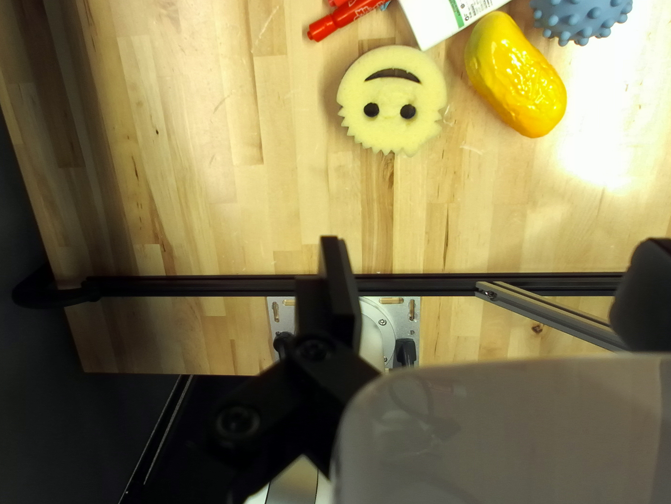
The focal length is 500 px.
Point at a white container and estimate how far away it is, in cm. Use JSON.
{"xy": [441, 23], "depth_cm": 44.1}
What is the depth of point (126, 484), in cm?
87.5
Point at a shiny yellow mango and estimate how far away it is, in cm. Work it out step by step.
Location: (513, 76)
Edges: (473, 29), (554, 126)
Apparent span = sqrt((554 - 473)^2 + (126 - 29)^2) = 126 px
Physical span ≈ 11.4 cm
Distance = focal length * physical span / apparent span = 500 * 11.4 / 126 = 45.2 cm
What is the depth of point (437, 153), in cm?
51.9
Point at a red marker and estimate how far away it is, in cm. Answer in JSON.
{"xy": [330, 25], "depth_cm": 46.4}
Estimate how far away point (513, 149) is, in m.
0.507
